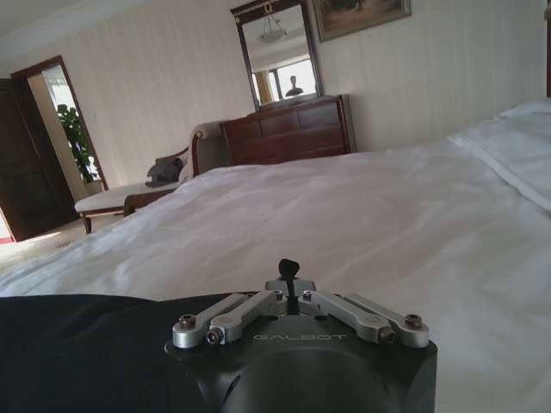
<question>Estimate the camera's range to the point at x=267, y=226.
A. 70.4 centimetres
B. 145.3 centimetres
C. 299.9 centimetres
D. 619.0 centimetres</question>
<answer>A.</answer>
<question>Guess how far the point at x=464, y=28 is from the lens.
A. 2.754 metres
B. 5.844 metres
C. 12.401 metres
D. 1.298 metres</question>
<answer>A.</answer>
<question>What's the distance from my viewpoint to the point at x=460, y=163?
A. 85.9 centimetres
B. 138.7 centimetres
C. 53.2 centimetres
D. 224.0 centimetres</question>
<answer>A.</answer>
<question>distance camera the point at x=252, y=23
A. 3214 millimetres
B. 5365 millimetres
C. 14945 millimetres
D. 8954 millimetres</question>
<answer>A.</answer>
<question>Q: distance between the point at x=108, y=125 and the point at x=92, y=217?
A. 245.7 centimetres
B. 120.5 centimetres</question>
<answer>B.</answer>
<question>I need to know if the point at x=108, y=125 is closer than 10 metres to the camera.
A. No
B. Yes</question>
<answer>B.</answer>
